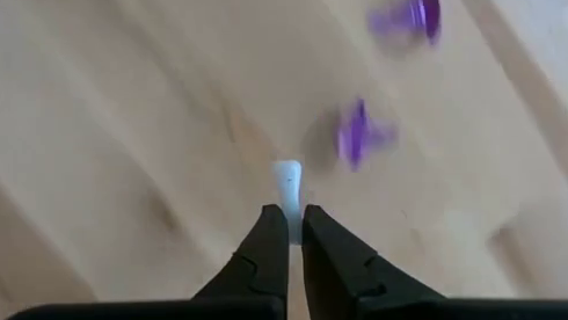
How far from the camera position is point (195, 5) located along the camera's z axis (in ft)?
0.434

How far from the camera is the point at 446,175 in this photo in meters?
0.154

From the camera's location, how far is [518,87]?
154mm

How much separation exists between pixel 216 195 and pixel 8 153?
0.075 metres

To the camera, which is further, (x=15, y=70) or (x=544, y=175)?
(x=544, y=175)

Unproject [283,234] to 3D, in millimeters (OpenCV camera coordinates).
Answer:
(0, 17, 84)

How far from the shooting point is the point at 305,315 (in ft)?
0.501

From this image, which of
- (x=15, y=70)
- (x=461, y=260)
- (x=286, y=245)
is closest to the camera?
(x=286, y=245)

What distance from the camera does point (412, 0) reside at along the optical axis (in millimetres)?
144

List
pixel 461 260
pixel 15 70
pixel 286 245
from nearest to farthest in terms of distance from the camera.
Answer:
pixel 286 245
pixel 15 70
pixel 461 260

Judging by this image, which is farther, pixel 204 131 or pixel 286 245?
pixel 204 131

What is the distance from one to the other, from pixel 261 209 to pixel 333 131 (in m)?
0.041

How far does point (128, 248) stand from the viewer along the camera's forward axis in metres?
0.139

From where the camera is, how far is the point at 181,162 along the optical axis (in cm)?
13.8

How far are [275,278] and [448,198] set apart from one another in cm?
11.3

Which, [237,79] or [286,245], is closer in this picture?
[286,245]

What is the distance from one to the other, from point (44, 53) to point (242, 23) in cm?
7.1

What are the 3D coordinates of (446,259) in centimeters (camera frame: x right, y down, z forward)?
(6.7, 4.1, 15.9)

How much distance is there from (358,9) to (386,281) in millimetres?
108

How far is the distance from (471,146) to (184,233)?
0.118 m

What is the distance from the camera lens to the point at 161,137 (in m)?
0.136

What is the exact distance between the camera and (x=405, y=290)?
0.062 meters

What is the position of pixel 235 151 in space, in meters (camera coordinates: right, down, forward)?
(-0.018, -0.003, 0.141)
